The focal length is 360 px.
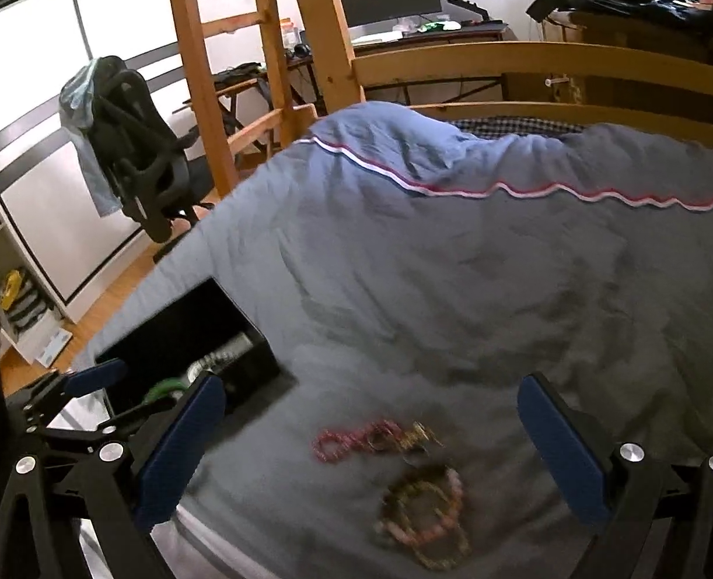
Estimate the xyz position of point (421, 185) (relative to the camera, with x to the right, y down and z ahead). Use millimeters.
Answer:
(97, -156, 520)

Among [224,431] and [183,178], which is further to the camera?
[183,178]

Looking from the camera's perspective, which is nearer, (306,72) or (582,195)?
(582,195)

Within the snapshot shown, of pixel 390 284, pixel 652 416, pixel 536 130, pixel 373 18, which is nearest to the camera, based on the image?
pixel 652 416

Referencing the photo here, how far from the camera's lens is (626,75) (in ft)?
1.601

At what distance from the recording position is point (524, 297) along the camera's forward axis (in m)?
0.325

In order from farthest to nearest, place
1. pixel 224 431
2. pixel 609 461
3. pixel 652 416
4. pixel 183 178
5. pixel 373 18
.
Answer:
pixel 373 18, pixel 183 178, pixel 224 431, pixel 652 416, pixel 609 461

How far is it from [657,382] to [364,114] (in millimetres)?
585

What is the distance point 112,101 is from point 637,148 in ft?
5.170

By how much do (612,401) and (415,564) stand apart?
0.195m

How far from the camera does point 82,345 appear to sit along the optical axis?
1432 millimetres

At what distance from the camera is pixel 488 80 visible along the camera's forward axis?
1.582 metres

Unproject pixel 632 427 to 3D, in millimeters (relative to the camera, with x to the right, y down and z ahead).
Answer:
(213, 110, 205)

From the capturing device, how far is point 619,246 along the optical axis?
1.061 feet

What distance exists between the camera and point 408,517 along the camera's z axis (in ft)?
0.744

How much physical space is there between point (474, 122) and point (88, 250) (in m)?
2.095

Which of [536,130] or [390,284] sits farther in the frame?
[536,130]

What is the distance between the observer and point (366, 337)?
359mm

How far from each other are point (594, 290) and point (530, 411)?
26.2 centimetres

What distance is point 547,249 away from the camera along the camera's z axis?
35.2cm

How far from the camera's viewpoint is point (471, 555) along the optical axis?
19.0 centimetres

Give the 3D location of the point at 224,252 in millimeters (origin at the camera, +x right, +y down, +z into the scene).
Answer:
(-179, -49, 467)

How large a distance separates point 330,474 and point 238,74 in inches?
76.44
